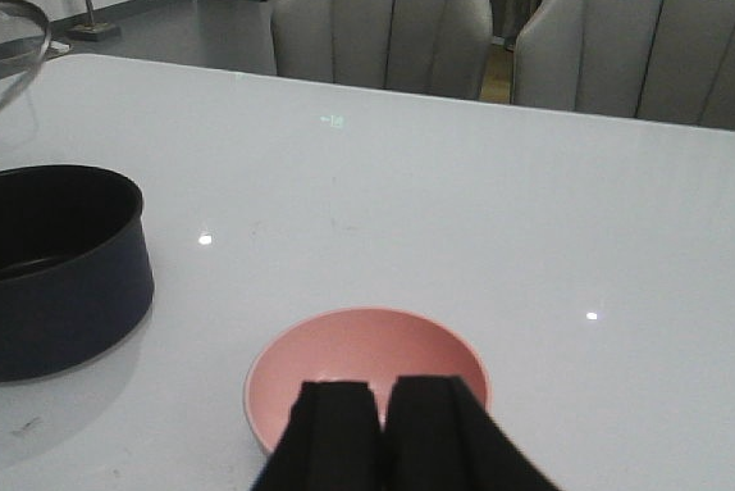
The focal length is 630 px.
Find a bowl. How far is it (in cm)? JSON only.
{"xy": [369, 345], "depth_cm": 41.0}
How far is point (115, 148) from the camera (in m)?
0.766
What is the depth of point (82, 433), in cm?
39.2
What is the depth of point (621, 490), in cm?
35.8
